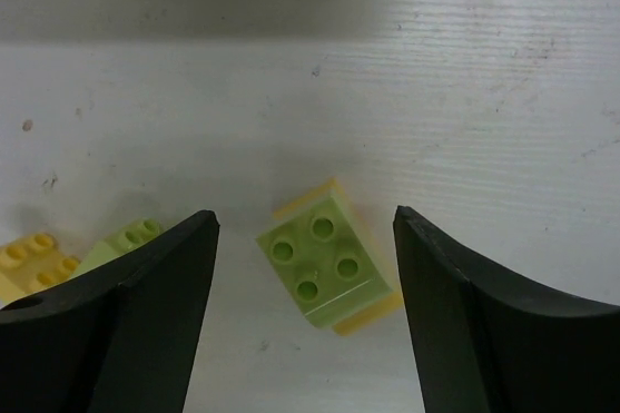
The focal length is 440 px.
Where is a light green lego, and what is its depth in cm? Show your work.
Location: (141, 230)
Opposite edges: (81, 261), (158, 223)
Apparent size = √((158 − 81)² + (261 − 223)²) = 86 px
Real size ≈ 3.5 cm
Distance = focal length × real size ÷ apparent size = 440 × 3.5 ÷ 86 = 17.9 cm
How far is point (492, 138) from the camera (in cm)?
18.3
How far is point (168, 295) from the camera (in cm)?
10.4
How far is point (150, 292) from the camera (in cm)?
9.3
